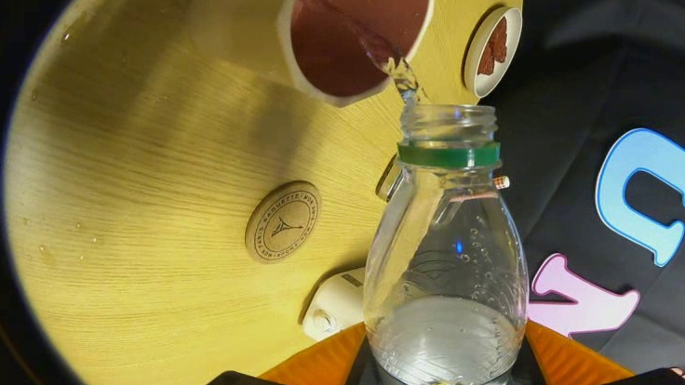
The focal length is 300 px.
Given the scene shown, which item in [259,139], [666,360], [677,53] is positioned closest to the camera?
[259,139]

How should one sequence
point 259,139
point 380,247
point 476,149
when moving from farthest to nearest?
point 259,139 → point 380,247 → point 476,149

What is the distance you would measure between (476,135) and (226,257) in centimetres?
22.9

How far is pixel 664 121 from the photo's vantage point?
381mm

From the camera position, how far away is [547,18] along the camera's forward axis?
0.552m

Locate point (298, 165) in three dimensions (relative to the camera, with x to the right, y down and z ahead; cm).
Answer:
(-4.0, -2.7, 27.0)

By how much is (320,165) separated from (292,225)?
0.071 meters

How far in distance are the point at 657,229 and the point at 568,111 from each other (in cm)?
37.6

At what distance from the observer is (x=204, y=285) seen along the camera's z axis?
0.232 meters

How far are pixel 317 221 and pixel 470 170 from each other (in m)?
0.255

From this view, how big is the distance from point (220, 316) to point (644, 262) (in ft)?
2.470

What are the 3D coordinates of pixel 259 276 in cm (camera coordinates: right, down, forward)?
(-8.8, 9.2, 28.9)

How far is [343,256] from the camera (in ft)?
1.329

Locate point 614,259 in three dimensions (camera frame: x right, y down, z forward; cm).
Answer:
(54.1, 16.8, 42.6)

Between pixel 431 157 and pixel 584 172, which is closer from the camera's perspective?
pixel 431 157

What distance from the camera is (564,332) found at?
458mm

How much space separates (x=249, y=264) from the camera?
10.65 inches

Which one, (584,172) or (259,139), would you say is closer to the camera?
(259,139)

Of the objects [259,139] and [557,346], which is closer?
[557,346]

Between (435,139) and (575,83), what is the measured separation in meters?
0.702

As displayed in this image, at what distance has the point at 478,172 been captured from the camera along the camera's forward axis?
0.278 feet

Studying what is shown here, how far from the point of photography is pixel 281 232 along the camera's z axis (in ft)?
0.932

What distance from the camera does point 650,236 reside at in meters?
0.386
